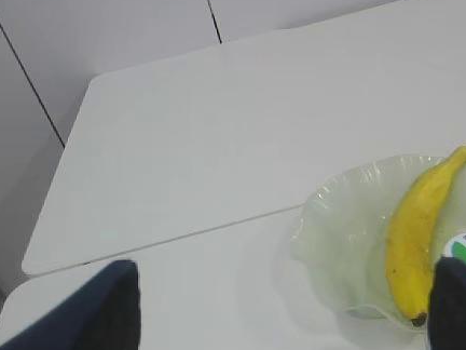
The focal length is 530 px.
Tell the distance of the fingers tips to the banana. A rough figure will do.
=> About 39 cm.
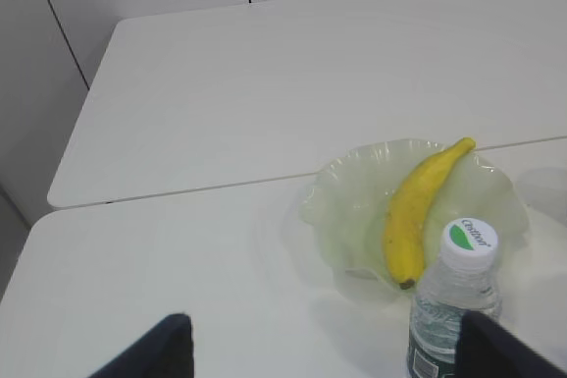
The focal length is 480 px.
Tell the distance of the fingers tips to the bottle. A rough figure will do.
=> About 19 cm.
